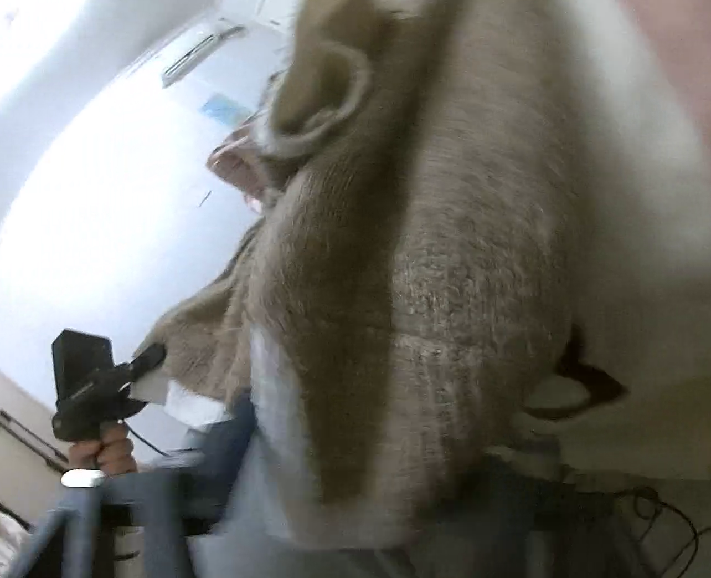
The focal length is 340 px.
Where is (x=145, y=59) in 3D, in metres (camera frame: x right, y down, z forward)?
(-2.016, -2.348, 2.333)

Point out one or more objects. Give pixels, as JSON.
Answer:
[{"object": "sweater", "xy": [428, 265]}]

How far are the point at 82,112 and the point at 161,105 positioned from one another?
79.3 cm

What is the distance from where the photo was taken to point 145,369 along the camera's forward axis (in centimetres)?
30.5

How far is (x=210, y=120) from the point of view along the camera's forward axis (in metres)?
2.62

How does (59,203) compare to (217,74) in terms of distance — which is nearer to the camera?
(59,203)

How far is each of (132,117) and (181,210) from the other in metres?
1.10

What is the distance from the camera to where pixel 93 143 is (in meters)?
2.07

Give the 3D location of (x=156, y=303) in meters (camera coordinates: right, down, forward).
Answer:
(-1.482, 0.096, 2.245)

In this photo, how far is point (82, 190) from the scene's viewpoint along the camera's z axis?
6.615 ft

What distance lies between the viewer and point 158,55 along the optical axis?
2.28 m

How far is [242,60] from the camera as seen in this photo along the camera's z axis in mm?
2823

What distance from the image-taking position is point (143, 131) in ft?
7.62

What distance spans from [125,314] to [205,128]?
5.691 ft

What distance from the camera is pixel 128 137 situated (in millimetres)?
2260

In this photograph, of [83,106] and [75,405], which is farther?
[83,106]

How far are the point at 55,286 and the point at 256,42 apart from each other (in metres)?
3.15

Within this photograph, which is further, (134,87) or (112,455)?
(134,87)
